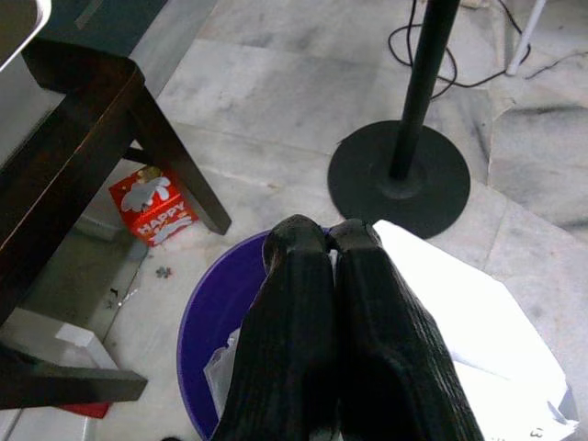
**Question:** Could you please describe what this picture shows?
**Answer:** A black two-fingered gripper is held over a purple round container on a pale marble-like floor, with dark wooden furniture, a red packet, a black round-based stand and some cables nearby.

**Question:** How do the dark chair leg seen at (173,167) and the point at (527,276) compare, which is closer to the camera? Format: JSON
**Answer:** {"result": "dark chair leg seen at (173,167)"}

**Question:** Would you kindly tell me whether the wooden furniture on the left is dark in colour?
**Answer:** Yes, it is dark.

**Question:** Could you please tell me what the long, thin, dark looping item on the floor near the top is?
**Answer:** A cable.

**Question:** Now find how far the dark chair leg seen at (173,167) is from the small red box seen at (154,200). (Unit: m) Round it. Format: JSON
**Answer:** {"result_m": 0.18}

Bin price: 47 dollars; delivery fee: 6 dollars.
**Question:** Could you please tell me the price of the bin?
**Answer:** 47 dollars.

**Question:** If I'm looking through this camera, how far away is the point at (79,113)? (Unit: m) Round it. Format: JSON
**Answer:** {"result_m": 0.38}

